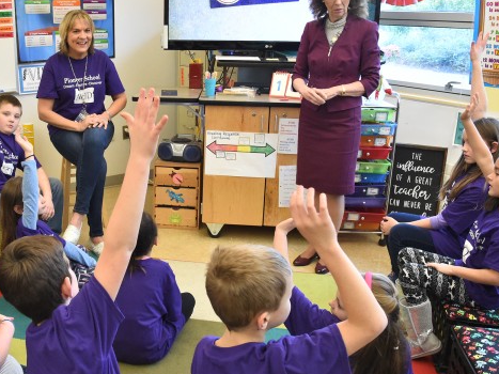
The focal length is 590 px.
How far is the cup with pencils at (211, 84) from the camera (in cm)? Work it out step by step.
Edge pixels: (210, 72), (209, 97)
Physical size ≈ 16.7 cm
Size in pixels = √((210 − 209)² + (97 − 72)²) = 25 px
Depth = focal length × physical size ÷ size in pixels = 590 × 16.7 ÷ 25 = 394.1 cm
